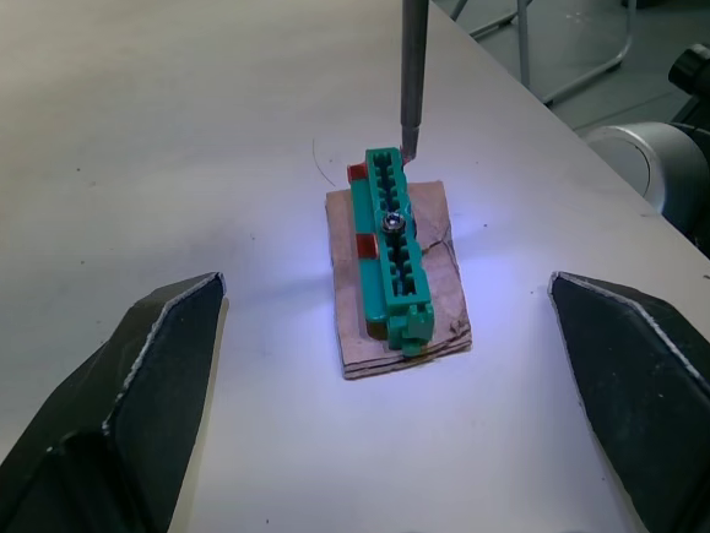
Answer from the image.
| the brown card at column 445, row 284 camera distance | 10.6 centimetres |
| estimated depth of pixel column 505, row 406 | 9.1 centimetres |
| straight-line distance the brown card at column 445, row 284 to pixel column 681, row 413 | 5.0 centimetres |
